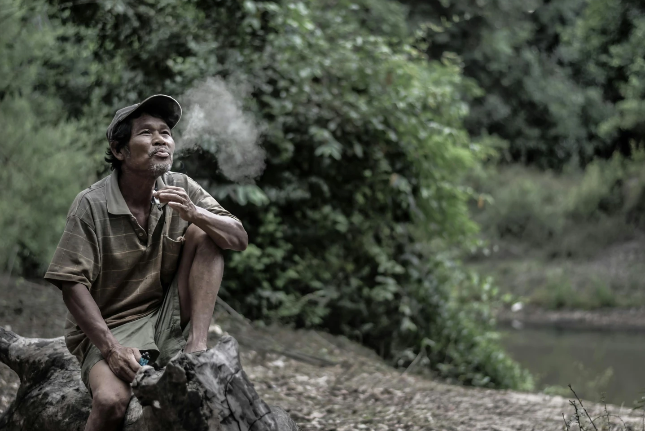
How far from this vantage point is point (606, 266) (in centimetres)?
1619

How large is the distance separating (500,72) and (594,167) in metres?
3.83

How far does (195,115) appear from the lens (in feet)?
21.5

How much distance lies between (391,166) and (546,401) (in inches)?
120

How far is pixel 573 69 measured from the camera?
23.8 metres

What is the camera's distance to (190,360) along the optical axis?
103 inches

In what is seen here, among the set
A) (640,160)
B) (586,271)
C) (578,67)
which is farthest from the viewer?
(578,67)

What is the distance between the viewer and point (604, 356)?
37.4ft

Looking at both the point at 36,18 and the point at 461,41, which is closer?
the point at 36,18

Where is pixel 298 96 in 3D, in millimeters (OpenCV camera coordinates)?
(-220, -1091, 7697)

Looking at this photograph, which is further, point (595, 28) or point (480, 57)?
point (480, 57)

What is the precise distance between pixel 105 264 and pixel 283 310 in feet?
15.9

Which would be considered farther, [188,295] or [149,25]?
[149,25]

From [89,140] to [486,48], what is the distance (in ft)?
47.5

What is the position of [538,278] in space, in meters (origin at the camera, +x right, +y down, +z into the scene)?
(4.29, 1.24, 16.56)

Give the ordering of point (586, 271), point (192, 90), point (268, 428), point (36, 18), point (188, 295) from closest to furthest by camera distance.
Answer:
1. point (268, 428)
2. point (188, 295)
3. point (192, 90)
4. point (36, 18)
5. point (586, 271)

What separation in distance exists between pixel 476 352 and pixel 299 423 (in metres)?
3.89

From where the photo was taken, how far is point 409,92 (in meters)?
8.19

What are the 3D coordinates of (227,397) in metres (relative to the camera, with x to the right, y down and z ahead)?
(-0.30, 0.58, 2.62)

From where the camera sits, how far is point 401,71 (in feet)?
27.8

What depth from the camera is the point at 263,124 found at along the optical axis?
7426 millimetres

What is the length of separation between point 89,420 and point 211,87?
15.8 ft

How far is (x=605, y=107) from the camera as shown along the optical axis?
22942 mm
